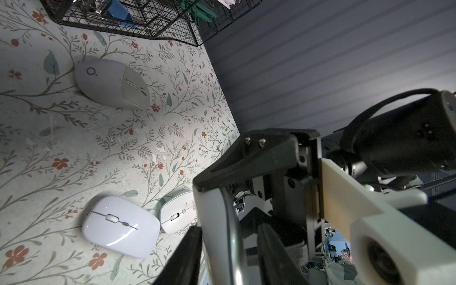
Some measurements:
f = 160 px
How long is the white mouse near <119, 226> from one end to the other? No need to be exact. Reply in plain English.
close to 103 mm
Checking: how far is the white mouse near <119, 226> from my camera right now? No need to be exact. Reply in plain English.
The white mouse near <119, 226> sits about 212 mm away.
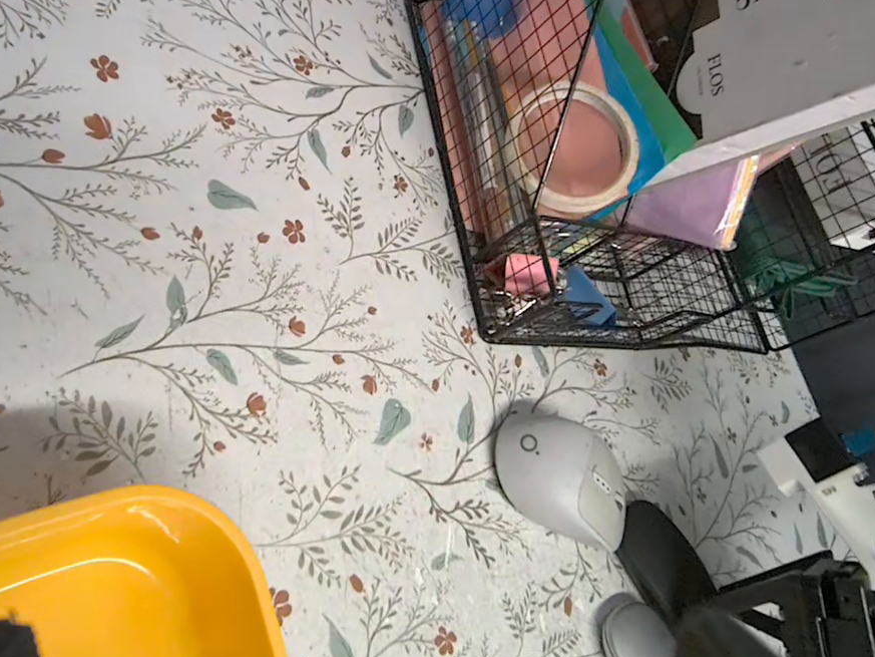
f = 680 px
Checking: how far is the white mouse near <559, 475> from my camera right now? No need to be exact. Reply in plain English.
The white mouse near <559, 475> sits about 420 mm away.
